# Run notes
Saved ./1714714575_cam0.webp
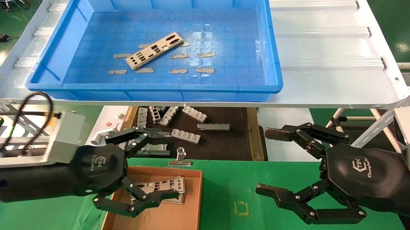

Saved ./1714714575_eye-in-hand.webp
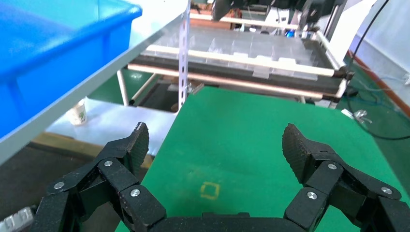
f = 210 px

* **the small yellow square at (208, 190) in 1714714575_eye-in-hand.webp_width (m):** 0.044
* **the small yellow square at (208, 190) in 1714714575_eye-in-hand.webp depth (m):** 0.475
